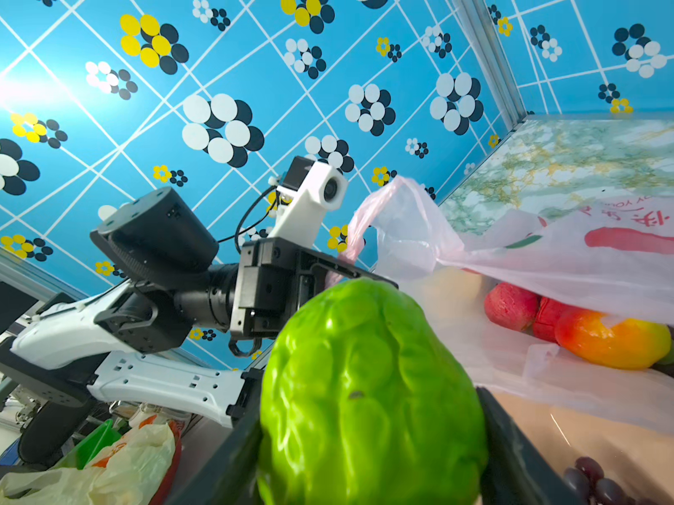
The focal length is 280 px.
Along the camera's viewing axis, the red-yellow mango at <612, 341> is 20.5 centimetres out.
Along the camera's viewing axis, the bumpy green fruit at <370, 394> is 6.7 centimetres out.
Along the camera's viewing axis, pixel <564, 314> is 25.0 centimetres out.
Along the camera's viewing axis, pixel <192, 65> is 54.7 centimetres out.
